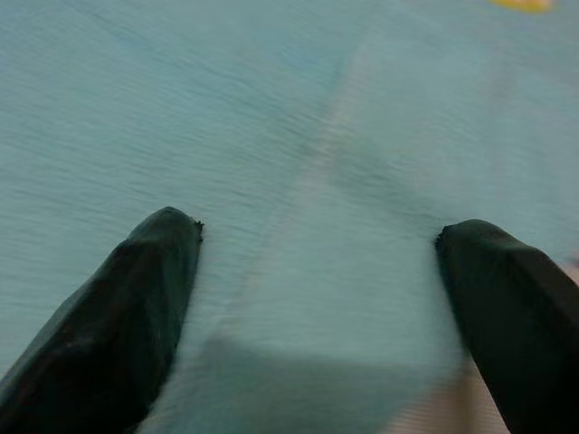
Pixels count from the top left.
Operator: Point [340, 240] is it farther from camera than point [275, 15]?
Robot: no
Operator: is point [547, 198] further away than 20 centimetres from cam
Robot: no
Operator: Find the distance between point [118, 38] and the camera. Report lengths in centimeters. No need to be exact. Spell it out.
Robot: twelve centimetres
